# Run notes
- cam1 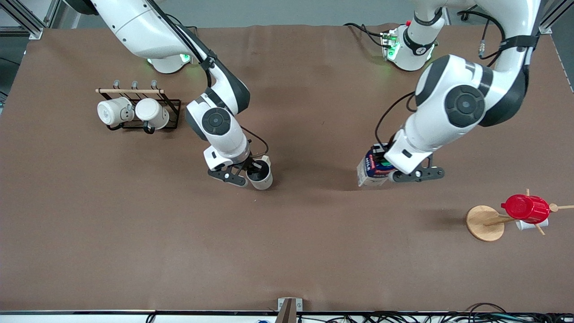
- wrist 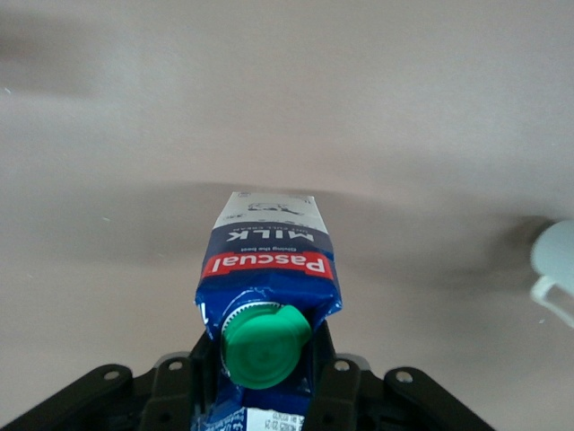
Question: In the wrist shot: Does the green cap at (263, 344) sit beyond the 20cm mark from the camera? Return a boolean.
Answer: False

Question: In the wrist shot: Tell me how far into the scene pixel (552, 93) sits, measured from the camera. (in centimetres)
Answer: Around 39.0cm

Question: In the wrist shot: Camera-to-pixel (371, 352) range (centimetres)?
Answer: Around 46.4cm

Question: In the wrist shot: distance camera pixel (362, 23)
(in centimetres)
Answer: Around 36.0cm

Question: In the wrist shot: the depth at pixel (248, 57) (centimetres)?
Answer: Around 36.3cm

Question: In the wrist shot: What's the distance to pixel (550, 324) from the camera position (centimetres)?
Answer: Around 46.9cm

